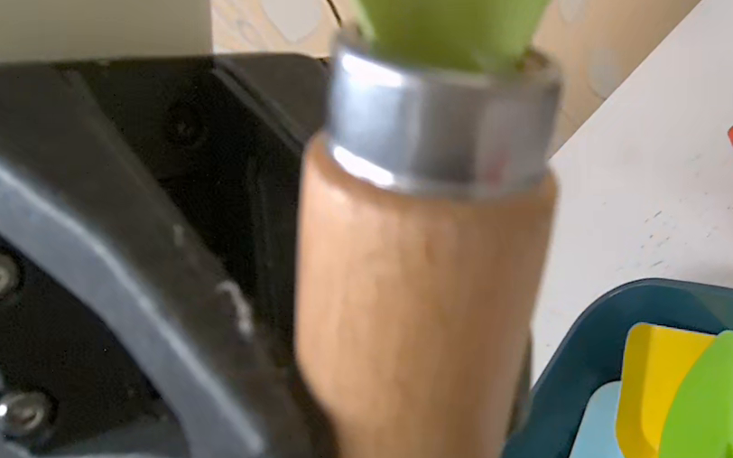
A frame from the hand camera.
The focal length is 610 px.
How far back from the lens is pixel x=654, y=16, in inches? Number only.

28.4

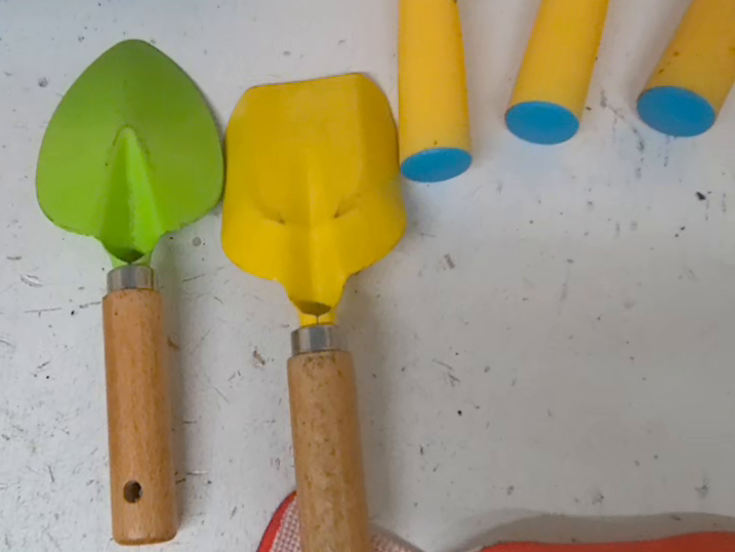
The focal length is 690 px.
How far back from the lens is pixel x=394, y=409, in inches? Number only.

9.6

